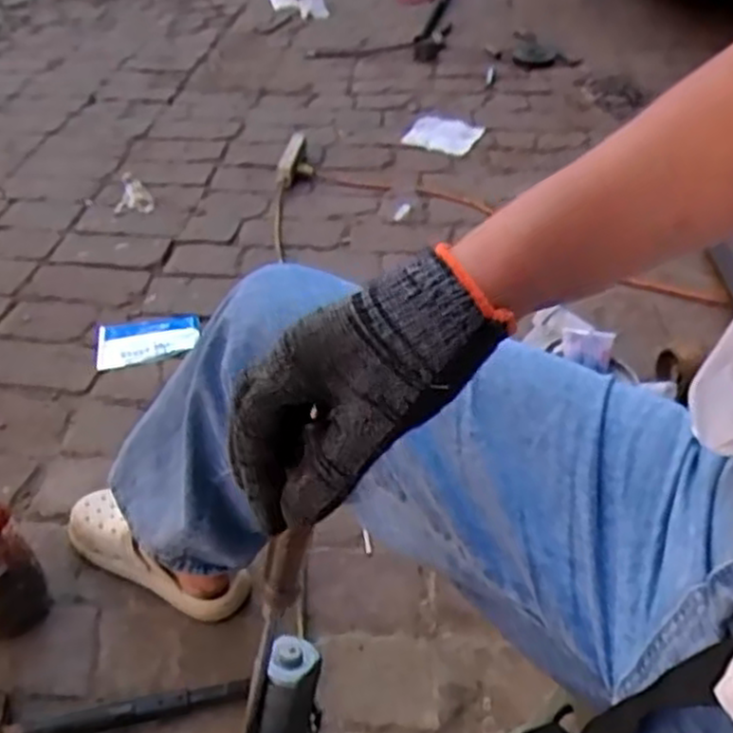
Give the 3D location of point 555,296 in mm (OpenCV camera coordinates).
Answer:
(83, -31, 340)

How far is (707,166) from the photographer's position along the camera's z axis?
1.071 ft

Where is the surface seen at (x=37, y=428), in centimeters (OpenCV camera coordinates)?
(-50.6, 9.5, 114.7)

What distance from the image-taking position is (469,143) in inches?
73.75

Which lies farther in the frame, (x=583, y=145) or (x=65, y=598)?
(x=583, y=145)

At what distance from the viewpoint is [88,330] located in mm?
1304

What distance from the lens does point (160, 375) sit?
124.3 centimetres

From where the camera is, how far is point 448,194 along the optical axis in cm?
171.6

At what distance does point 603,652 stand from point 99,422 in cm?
90.0

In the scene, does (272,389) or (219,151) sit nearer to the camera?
(272,389)

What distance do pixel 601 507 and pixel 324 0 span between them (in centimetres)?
262.5

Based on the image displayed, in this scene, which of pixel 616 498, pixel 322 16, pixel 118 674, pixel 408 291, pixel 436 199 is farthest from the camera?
pixel 322 16

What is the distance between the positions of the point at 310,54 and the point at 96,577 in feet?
6.368

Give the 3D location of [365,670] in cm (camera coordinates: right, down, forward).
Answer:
(-0.1, 34.4, 85.3)

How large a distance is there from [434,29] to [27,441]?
6.352 feet

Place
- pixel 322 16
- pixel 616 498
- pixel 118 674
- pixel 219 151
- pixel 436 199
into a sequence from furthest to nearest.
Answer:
pixel 322 16 > pixel 219 151 > pixel 436 199 > pixel 118 674 > pixel 616 498

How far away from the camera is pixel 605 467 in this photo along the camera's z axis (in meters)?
0.485

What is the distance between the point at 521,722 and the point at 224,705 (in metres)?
0.322

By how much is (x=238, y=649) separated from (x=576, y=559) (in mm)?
541

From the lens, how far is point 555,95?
209.3cm

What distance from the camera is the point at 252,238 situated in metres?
1.547

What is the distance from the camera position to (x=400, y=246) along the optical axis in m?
1.571

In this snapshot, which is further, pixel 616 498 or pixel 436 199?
pixel 436 199
